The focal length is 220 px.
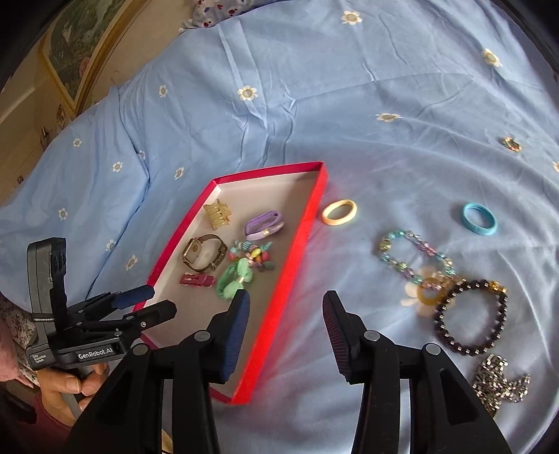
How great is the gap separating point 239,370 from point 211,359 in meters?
0.119

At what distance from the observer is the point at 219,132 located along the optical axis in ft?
1.639

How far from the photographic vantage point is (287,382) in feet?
0.453

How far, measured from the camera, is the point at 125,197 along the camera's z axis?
62.9 cm

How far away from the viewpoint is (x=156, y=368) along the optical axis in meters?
0.060

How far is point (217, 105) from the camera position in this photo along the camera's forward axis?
0.466 m

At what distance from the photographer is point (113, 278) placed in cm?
44.4

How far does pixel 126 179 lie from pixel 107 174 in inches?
4.16

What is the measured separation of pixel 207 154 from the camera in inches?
21.07

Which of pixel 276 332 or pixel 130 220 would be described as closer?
pixel 276 332

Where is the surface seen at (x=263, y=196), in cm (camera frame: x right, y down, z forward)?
(-3.0, -6.3, 31.1)

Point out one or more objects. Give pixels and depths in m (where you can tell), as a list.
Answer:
- pastel bracelet (412, 258)
- bedspread (314, 87): 0.384 m

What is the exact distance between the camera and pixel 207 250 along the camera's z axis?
0.956 feet

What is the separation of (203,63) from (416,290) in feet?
2.145

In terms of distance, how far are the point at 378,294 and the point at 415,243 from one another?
61mm

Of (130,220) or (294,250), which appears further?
(130,220)

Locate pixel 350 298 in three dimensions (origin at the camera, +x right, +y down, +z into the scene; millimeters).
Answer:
(54, 48, 166)

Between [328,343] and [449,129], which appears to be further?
[449,129]
